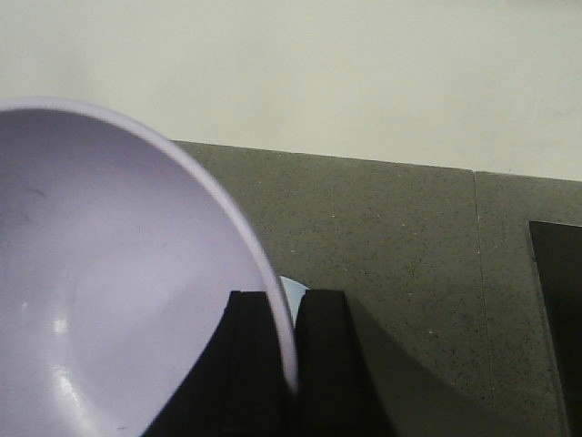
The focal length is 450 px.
Depth reading at the spot at pixel <448, 77>? Answer in a sentence. Answer: It's roughly 0.594 meters from the lens.
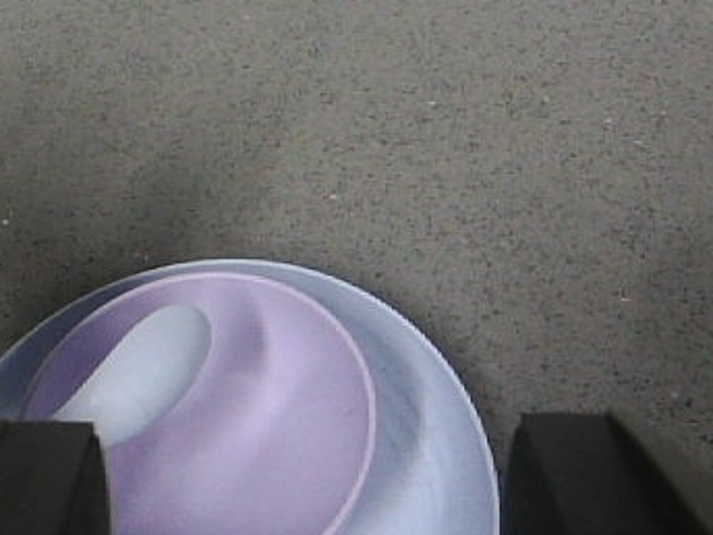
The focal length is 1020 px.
Depth reading at the spot at pixel <639, 339>? Answer in a sentence. Answer: It's roughly 0.456 meters from the lens.
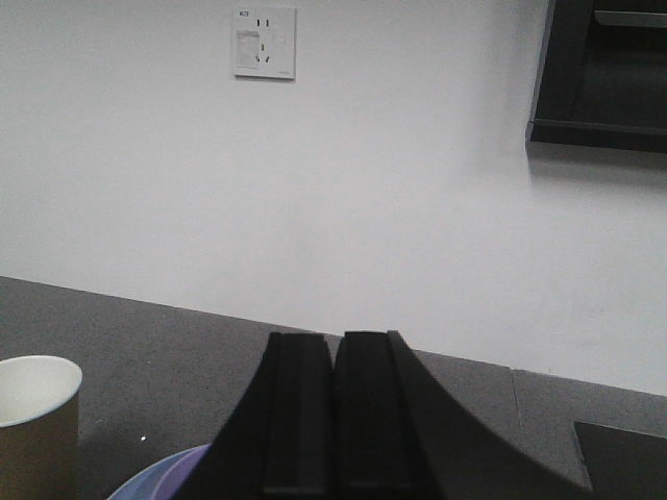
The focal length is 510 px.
Depth reading at the spot at pixel <55, 232>? Answer in a sentence. Answer: It's roughly 0.831 meters from the lens.
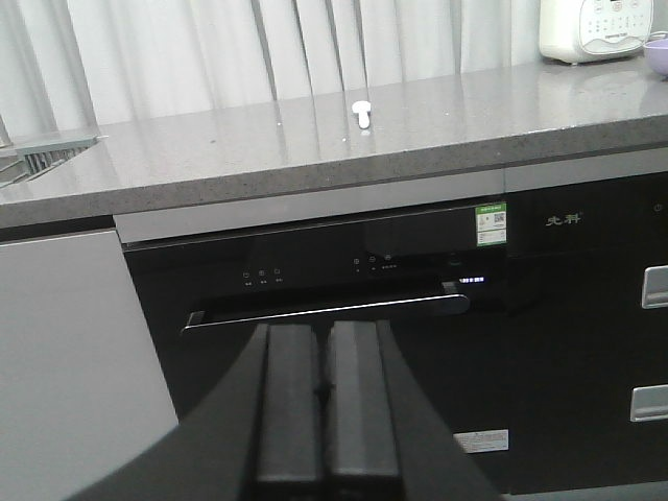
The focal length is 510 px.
Depth reading at the spot at pixel <326, 368>? Answer in a sentence. Answer: It's roughly 0.098 meters from the lens.
